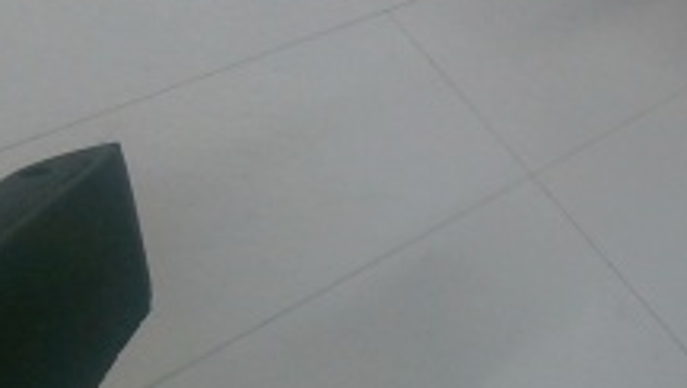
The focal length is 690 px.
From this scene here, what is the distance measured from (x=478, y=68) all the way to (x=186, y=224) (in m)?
0.125

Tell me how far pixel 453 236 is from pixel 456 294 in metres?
0.021

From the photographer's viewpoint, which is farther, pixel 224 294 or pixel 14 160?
pixel 14 160

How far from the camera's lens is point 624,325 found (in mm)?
210

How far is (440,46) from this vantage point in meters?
0.274

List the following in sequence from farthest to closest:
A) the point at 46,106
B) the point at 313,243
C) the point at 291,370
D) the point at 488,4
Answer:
the point at 488,4, the point at 46,106, the point at 313,243, the point at 291,370

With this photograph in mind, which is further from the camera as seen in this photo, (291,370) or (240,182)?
(240,182)

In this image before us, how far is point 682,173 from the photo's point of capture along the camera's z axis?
0.810 feet

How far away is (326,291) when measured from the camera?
0.212m

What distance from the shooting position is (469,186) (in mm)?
237

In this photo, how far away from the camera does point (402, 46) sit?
0.893 feet

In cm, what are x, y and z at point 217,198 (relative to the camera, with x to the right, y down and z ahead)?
(-3.9, 0.2, 22.8)

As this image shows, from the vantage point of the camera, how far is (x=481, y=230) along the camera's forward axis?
22.7cm

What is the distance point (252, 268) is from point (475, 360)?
0.073 m

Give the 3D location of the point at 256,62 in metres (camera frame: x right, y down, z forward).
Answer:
(-0.031, -0.048, 0.262)

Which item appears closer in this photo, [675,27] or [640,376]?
[640,376]

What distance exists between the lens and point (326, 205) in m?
0.229

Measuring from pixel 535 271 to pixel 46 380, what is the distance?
0.567ft

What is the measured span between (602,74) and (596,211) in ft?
0.225

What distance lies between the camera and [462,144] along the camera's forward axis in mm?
247

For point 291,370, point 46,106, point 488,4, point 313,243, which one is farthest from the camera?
point 488,4

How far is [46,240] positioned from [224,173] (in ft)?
0.526

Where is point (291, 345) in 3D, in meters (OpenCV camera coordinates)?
(-0.015, 0.044, 0.202)
